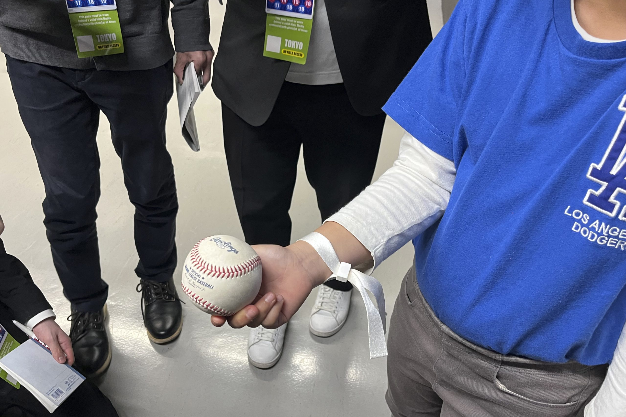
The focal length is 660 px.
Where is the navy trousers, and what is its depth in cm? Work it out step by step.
Pixel: (79, 164)
Endpoints: (83, 70), (104, 303)
Span in pixels = sqrt((104 - 83)**2 + (303 - 70)**2) = 234 px
Actual span ~ 65.6 cm
Distance = focal length * actual span / span in pixels = 660 * 65.6 / 234 = 185.0 cm
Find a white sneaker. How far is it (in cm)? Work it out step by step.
Pixel: (329, 311)
Endpoints: (318, 336), (338, 291)
Span in pixels = sqrt((338 - 318)**2 + (336 - 291)**2) = 49 px
Actual span ~ 16.5 cm
Distance = focal length * actual span / span in pixels = 660 * 16.5 / 49 = 222.2 cm
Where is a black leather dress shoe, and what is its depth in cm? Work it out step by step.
Pixel: (90, 342)
Endpoints: (86, 312), (94, 377)
Span in pixels = sqrt((94 - 86)**2 + (377 - 312)**2) = 65 px
Actual span ~ 20.3 cm
Distance = focal length * actual span / span in pixels = 660 * 20.3 / 65 = 206.1 cm
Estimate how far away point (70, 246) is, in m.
1.932
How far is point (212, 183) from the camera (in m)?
2.880
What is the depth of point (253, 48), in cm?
173.4
